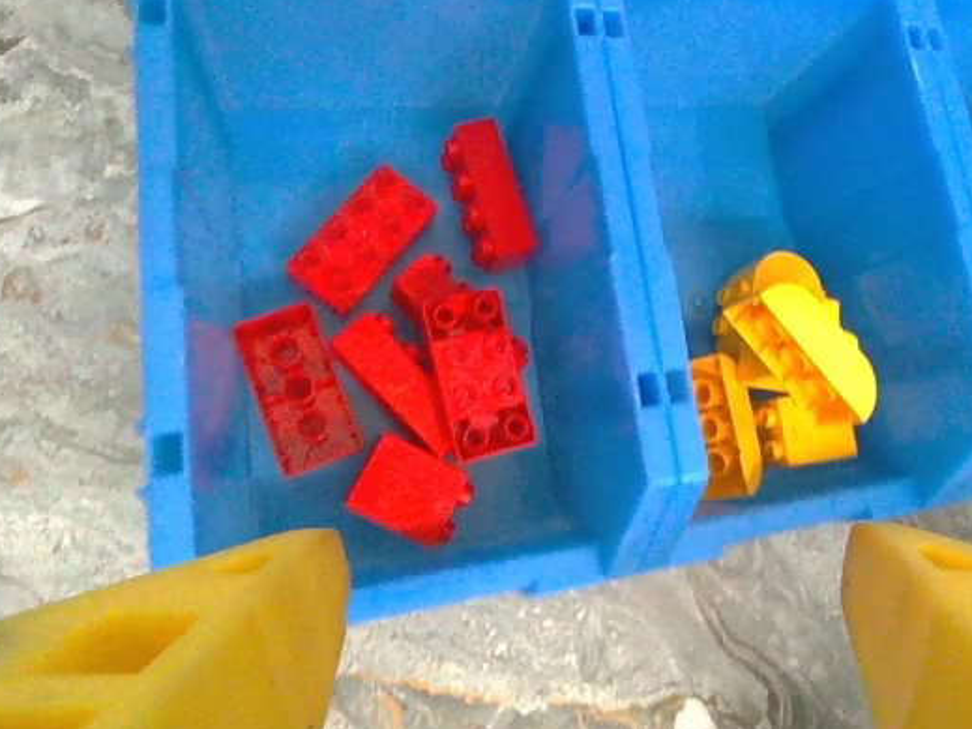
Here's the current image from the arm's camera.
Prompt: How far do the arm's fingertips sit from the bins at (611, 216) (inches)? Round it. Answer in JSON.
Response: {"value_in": 7}

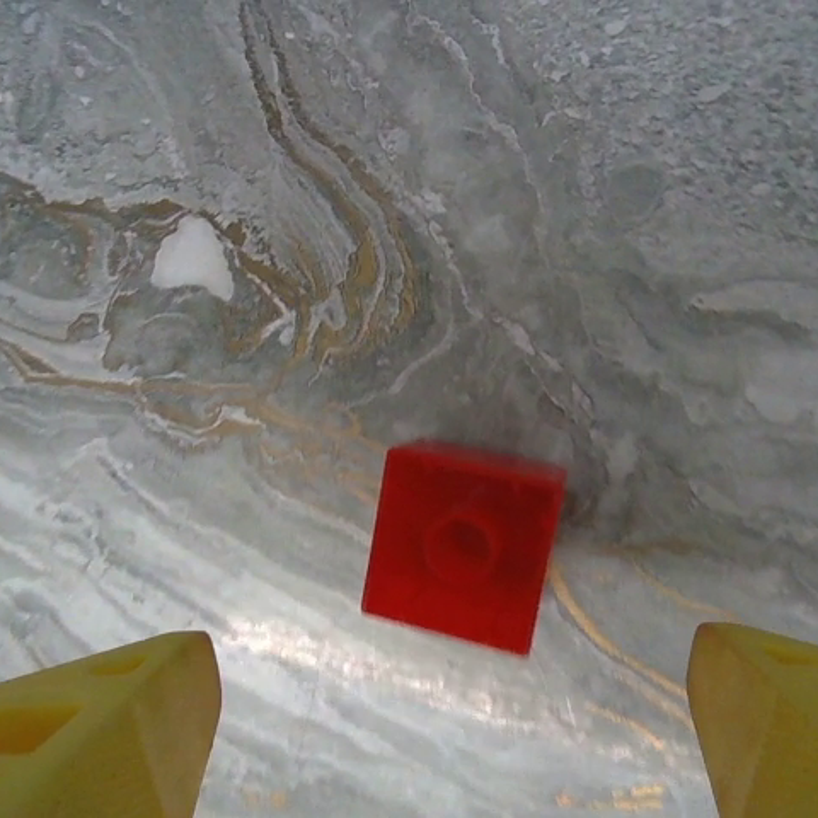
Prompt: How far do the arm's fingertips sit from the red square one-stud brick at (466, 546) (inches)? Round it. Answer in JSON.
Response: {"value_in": 1}

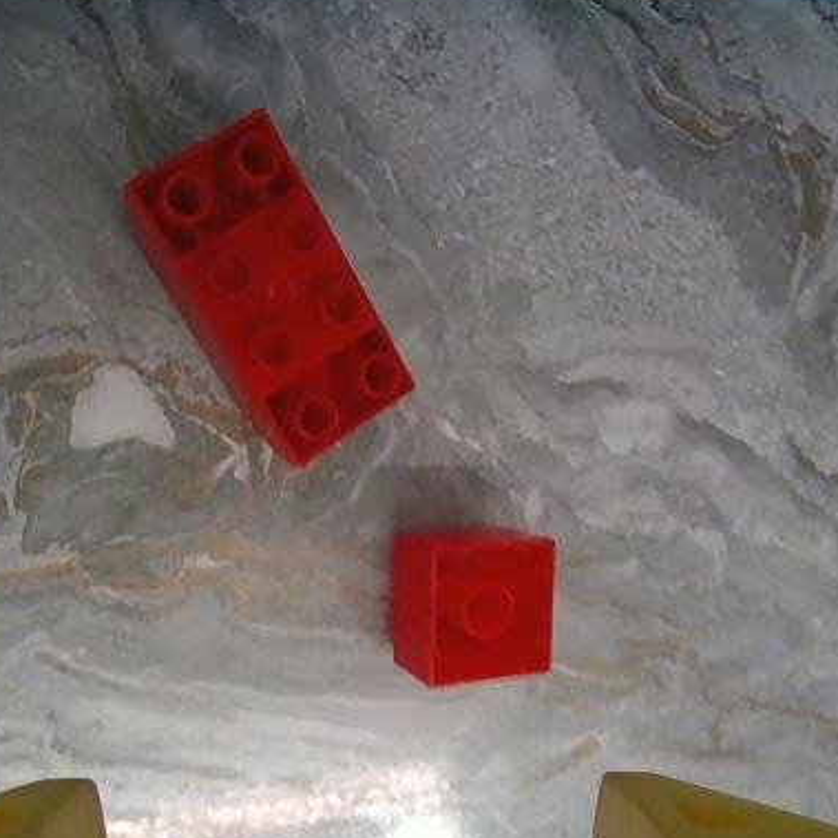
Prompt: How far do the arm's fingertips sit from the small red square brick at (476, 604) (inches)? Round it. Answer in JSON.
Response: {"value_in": 4}

